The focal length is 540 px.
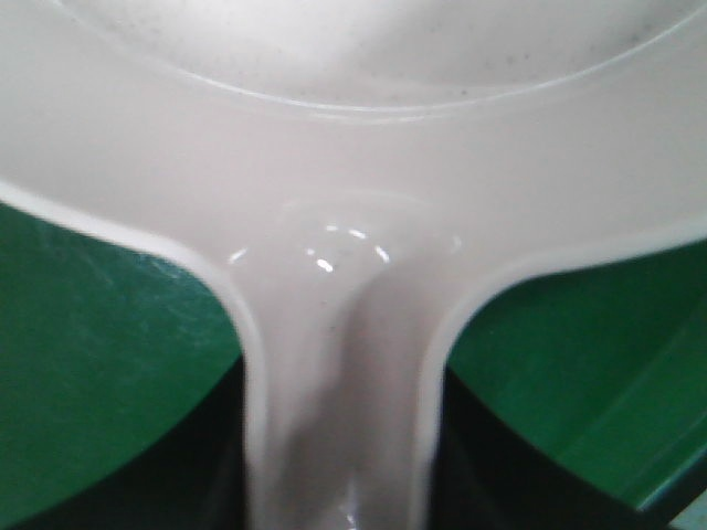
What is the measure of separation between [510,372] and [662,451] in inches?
2.30

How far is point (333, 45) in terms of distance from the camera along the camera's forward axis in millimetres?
118

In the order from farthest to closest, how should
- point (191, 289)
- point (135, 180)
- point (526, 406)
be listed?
point (526, 406) > point (191, 289) > point (135, 180)

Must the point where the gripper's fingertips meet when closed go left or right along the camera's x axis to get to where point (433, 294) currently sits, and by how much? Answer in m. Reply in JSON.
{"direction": "right", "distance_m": 0.018}

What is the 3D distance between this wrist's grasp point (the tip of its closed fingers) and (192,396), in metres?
0.075

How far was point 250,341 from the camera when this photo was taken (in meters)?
0.103

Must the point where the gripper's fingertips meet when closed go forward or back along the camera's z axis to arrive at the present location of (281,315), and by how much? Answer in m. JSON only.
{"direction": "back", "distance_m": 0.020}

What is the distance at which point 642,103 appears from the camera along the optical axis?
0.108 metres

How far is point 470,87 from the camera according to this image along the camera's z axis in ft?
0.394

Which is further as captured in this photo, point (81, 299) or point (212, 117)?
point (81, 299)

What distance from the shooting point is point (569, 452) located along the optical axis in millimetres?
182

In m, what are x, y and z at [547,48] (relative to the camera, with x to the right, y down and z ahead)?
(0.044, -0.041, 0.116)

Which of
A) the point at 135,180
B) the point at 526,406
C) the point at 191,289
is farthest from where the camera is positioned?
the point at 526,406

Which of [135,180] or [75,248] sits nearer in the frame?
[135,180]

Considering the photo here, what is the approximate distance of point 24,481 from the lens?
0.197m

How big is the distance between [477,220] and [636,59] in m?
0.048

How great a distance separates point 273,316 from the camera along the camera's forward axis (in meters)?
0.101

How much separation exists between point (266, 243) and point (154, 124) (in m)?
0.035

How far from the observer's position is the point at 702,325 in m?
0.161

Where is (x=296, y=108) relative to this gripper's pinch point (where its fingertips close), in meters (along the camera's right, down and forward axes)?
(-0.009, -0.061, 0.005)

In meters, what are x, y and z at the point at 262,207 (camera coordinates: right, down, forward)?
(-0.015, -0.007, 0.110)

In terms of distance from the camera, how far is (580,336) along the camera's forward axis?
16.6cm

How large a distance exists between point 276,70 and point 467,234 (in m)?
0.056

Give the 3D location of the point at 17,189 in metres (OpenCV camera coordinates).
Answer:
(-0.055, -0.009, 0.096)

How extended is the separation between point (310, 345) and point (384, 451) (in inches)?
1.17

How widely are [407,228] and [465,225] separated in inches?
0.45
